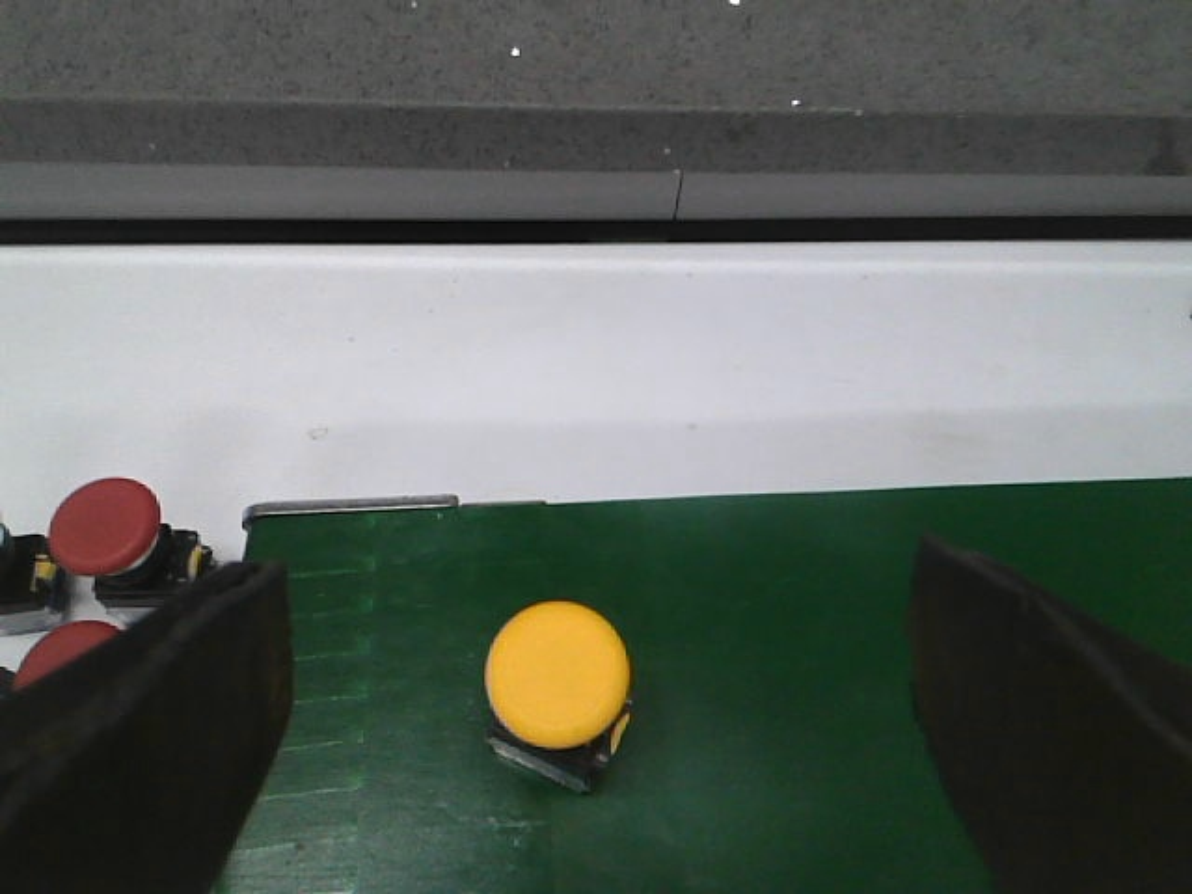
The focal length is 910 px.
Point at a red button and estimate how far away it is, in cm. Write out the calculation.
Pixel: (105, 526)
Edge pixels: (104, 479), (104, 574)
Span in the image = 574 - 479 = 95 px
Actual span ~ 3.5 cm
Depth = focal length * actual span / span in the image = 910 * 3.5 / 95 = 33.5 cm
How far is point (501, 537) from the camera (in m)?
0.34
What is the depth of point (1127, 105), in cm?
42.9
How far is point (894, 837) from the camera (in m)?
0.29
